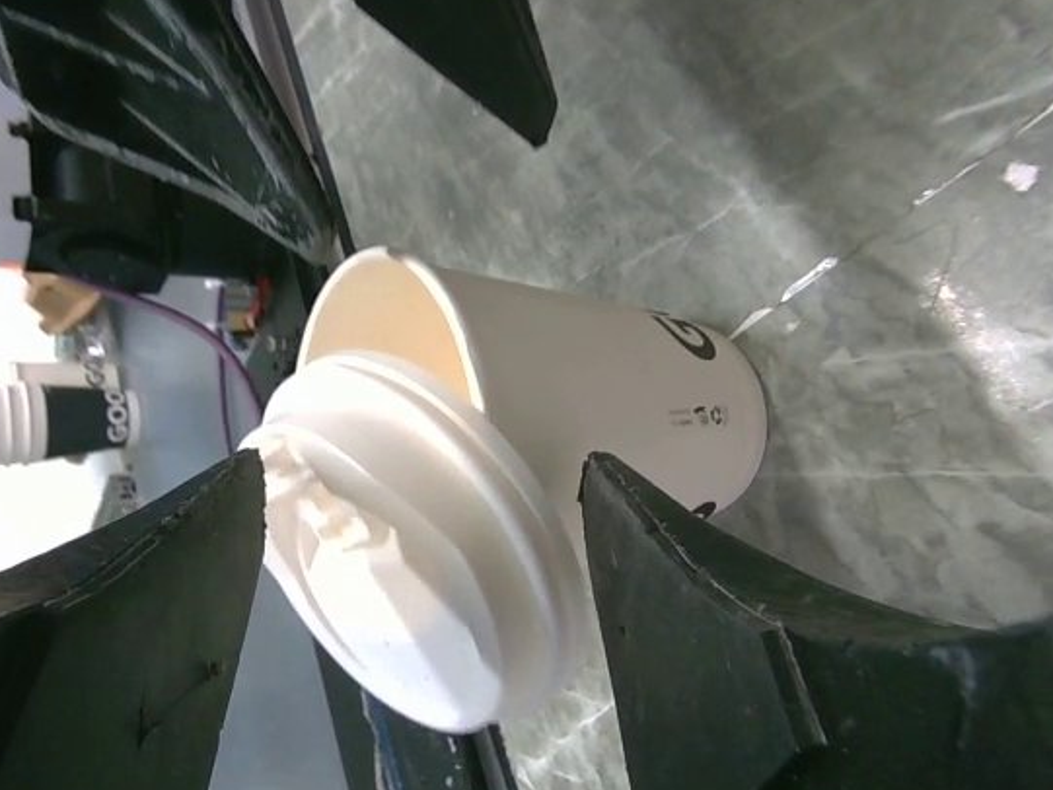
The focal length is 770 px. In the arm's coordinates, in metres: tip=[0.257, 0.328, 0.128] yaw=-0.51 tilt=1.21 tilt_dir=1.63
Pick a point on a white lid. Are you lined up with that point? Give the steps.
White lid: at (421, 551)
Going straight down, the gripper lands at: (423, 467)
Gap right in the image ≈ 0.010 m
Gap up in the image ≈ -0.014 m
Image right, in the arm's axes = (cos(yaw), sin(yaw)) = (cos(-0.51), sin(-0.51)) = (0.873, -0.488)
Image up, in the arm's axes = (-sin(yaw), cos(yaw)) = (0.488, 0.873)
Move = gap right × image right + gap up × image up = 0.010 × (0.873, -0.488) + (-0.014) × (0.488, 0.873) = (0.002, -0.017) m
New position = tip + move = (0.257, 0.328) + (0.002, -0.017) = (0.259, 0.311) m
Distance to move = √(0.002² + (-0.017)²) = 0.017 m
Lined up (within 0.02 m)? 0.017 < 0.02, so yes
